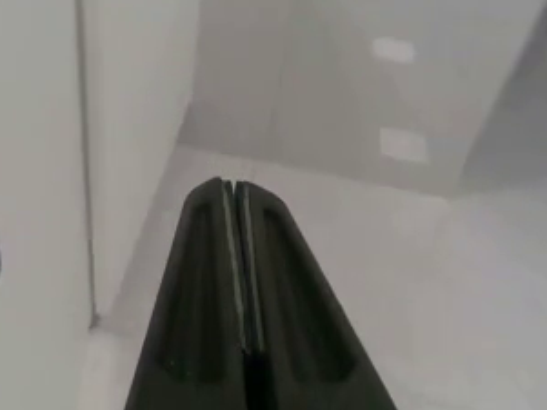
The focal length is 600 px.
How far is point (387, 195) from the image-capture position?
1426 mm

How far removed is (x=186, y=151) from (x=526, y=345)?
31.30 inches

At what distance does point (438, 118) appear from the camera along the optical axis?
4.168ft

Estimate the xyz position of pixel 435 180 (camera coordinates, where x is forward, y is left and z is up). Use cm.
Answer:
(137.2, -35.0, 5.3)

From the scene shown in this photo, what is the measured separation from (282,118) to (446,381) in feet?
2.009

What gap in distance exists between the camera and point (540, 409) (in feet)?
3.466

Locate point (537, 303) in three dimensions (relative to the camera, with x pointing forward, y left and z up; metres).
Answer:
(1.253, -0.516, -0.198)

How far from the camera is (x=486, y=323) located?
1183 mm

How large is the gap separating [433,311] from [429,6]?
1.864 feet

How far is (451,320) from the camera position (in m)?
1.174

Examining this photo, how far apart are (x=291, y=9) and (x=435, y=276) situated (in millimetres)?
605

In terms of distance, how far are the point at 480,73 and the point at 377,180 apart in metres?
0.317

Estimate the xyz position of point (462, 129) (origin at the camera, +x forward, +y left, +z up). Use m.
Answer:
(1.281, -0.380, 0.154)

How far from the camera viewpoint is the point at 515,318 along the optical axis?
1211 mm

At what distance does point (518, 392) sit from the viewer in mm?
1074

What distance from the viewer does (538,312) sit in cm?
123.2

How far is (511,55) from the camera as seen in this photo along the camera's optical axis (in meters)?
1.163
